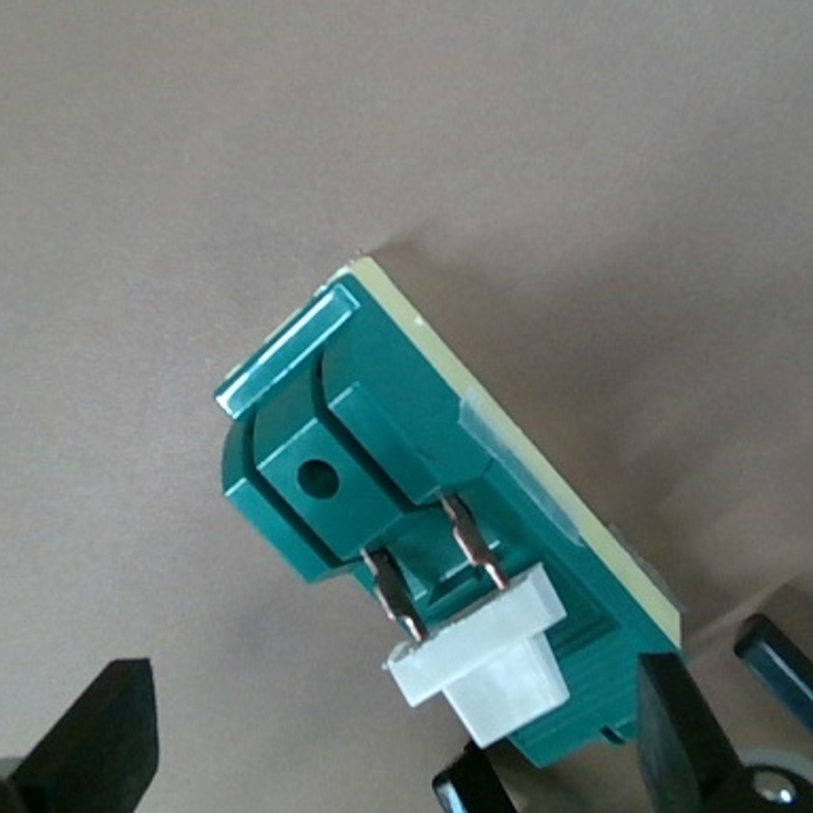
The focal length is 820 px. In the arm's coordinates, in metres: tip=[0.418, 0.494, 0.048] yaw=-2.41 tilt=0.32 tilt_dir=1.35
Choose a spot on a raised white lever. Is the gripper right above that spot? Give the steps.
Raised white lever: pixel (479, 678)
Where the gripper would land: (402, 661)
Offset right in the image: about 0.016 m
Offset up in the image: about -0.002 m
Image right, in the arm's axes = (cos(yaw), sin(yaw)) = (cos(-2.41), sin(-2.41)) = (-0.744, -0.668)
Image up, in the arm's axes = (-sin(yaw), cos(yaw)) = (0.668, -0.744)
Move = offset right * image right + offset up * image up = 0.016 * (-0.744, -0.668) + (-0.002) * (0.668, -0.744) = (-0.013, -0.009) m
Goal = tip + move = (0.418, 0.494) + (-0.013, -0.009) = (0.405, 0.485) m
Distance to move = sqrt((-0.013)^2 + (-0.009)^2) = 0.016 m
Lined up (within 0.02 m)? 0.016 < 0.02, so yes
